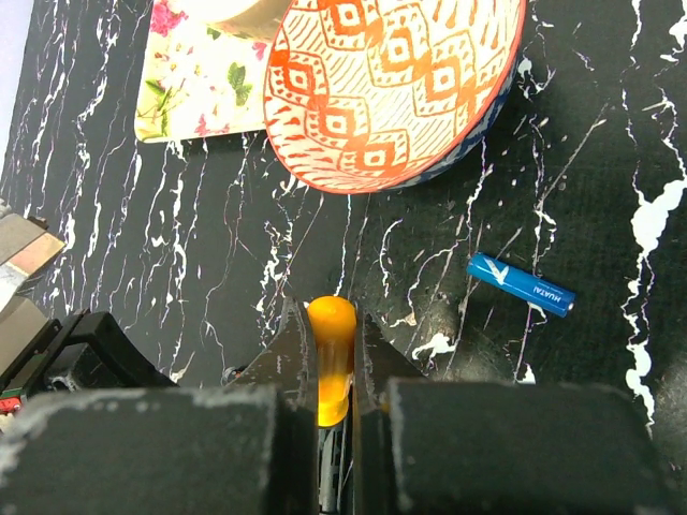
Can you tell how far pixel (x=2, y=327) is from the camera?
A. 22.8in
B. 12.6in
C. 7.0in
C.
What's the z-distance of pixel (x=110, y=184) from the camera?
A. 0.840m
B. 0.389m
B.
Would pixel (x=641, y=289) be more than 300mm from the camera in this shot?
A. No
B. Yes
A.
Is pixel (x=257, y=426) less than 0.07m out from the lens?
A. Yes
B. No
A.
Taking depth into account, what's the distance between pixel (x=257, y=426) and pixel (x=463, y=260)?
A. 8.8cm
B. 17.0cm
B.
